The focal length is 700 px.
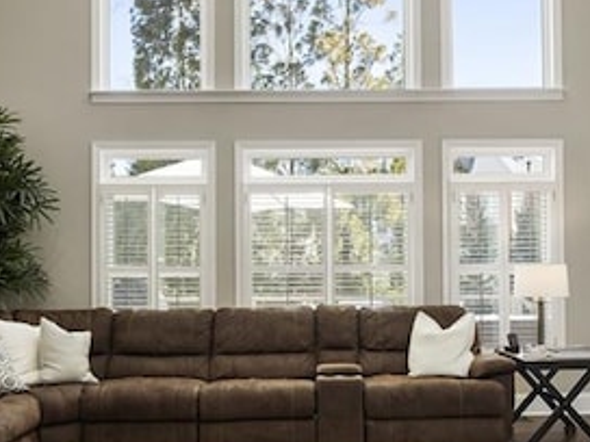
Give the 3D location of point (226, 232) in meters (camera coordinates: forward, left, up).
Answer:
(6.10, 0.59, -0.11)

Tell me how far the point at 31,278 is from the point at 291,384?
2470mm

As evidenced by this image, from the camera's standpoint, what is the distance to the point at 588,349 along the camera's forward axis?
5063 millimetres

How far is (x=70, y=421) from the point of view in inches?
182

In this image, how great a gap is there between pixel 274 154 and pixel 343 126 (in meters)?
0.65

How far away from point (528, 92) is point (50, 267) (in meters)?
4.42

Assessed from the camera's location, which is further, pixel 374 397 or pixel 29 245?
pixel 29 245

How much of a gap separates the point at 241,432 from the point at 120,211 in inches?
97.3

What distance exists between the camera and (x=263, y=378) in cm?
512

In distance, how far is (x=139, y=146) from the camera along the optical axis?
20.2ft

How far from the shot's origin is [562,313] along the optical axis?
5.98m

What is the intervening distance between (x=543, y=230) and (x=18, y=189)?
14.4ft

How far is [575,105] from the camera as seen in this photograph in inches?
240

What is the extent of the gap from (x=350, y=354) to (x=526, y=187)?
87.2 inches

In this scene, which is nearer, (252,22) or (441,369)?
(441,369)

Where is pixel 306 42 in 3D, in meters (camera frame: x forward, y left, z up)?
(6.31, -0.11, 1.58)

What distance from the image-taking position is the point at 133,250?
20.2ft

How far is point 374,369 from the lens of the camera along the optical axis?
5.20 meters

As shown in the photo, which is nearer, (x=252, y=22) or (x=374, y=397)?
(x=374, y=397)

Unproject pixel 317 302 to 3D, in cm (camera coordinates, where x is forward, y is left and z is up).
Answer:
(606, -20, -72)

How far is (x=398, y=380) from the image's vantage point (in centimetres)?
479
